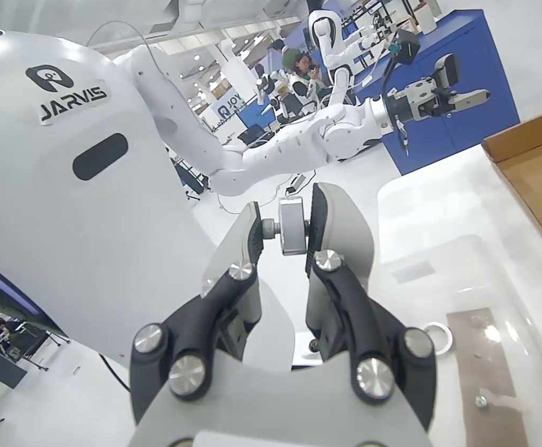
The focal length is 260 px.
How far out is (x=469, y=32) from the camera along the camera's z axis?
3.384ft

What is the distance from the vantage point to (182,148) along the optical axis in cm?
51.9

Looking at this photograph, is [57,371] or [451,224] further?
[57,371]

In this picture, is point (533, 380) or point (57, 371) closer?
point (533, 380)

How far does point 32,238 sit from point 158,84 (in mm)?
313

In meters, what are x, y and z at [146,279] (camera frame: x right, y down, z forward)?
(-0.139, 0.064, 0.297)

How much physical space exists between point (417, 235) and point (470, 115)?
1213 mm

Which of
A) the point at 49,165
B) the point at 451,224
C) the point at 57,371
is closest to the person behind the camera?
the point at 49,165

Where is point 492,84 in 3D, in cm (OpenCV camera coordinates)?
(109.8, -68.3, 112.0)

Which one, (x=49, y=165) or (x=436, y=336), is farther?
(x=436, y=336)

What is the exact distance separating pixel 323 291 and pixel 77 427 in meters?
3.17

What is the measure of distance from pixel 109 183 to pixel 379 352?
11.08 inches

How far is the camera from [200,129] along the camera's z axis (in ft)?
1.69

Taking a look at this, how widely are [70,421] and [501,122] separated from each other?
4.01 meters

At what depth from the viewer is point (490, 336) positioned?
0.33 meters

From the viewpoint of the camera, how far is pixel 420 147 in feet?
4.77

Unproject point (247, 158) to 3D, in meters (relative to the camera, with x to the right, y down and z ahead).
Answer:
(-0.044, -0.152, 0.588)

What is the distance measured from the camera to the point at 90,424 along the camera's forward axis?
2083 mm

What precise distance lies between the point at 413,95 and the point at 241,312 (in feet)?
1.62

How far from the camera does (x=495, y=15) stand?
9.584ft

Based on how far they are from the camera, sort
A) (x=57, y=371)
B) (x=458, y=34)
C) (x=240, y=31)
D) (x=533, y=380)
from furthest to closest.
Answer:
(x=240, y=31) > (x=57, y=371) > (x=458, y=34) > (x=533, y=380)

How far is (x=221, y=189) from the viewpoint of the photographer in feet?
2.04

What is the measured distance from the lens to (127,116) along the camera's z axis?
273 millimetres
